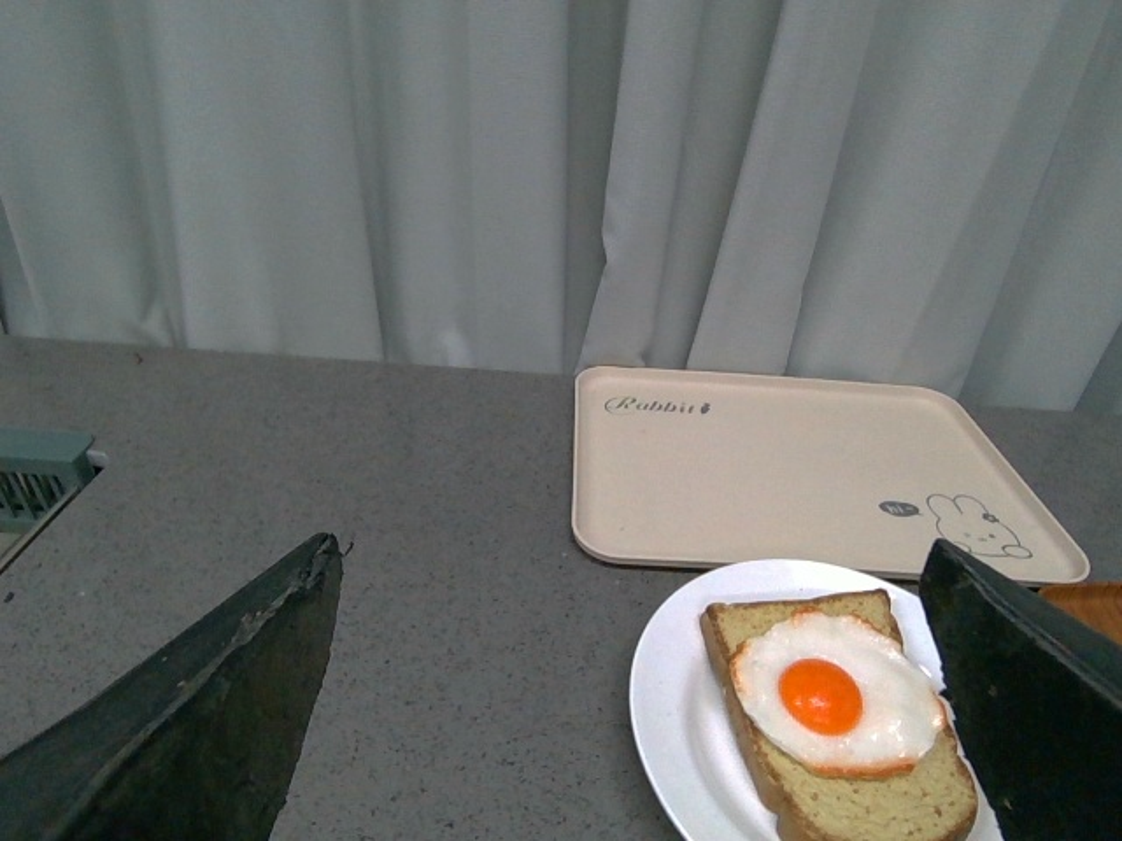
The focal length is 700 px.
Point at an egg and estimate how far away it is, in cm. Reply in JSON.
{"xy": [833, 699], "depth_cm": 35.1}
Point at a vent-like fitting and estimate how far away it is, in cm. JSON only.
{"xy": [35, 479], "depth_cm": 53.3}
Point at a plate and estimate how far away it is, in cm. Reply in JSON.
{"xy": [675, 703], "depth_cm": 37.3}
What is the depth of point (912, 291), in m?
0.643
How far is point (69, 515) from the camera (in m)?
0.497
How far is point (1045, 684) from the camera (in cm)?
7.5
